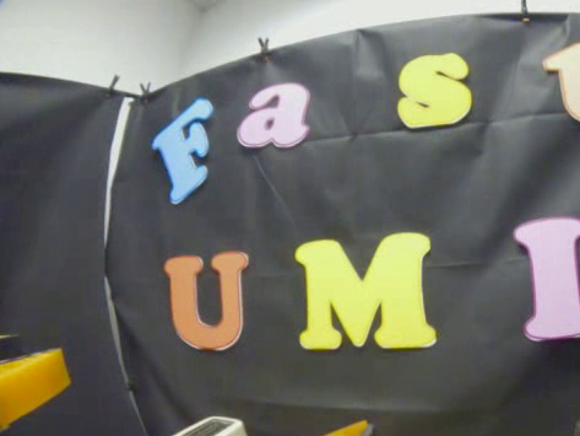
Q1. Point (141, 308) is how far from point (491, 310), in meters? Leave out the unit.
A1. 1.07

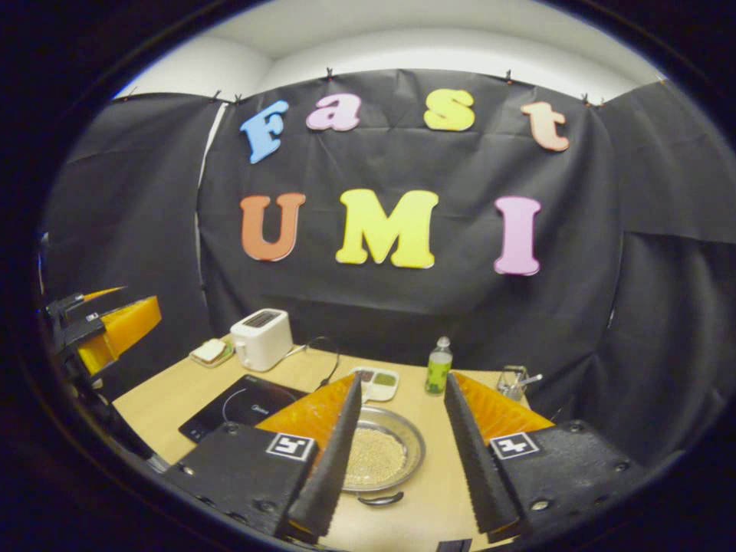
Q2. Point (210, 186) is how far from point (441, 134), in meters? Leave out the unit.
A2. 1.00

